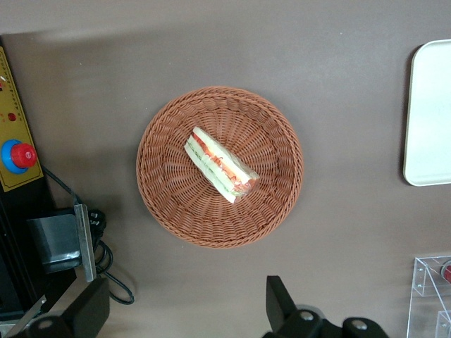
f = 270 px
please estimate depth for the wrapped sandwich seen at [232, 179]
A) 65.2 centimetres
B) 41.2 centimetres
B) 41.2 centimetres
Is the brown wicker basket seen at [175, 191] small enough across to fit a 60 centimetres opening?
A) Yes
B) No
A) Yes
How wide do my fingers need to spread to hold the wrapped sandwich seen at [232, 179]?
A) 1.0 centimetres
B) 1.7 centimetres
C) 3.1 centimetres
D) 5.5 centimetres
D) 5.5 centimetres
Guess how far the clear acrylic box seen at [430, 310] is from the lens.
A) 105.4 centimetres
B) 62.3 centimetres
B) 62.3 centimetres
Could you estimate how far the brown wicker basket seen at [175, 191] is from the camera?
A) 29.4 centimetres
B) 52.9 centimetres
B) 52.9 centimetres
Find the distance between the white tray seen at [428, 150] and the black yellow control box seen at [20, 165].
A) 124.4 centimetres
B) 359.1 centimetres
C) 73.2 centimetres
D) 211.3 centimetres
C) 73.2 centimetres
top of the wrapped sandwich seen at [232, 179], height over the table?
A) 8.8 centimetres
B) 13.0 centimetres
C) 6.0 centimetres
B) 13.0 centimetres
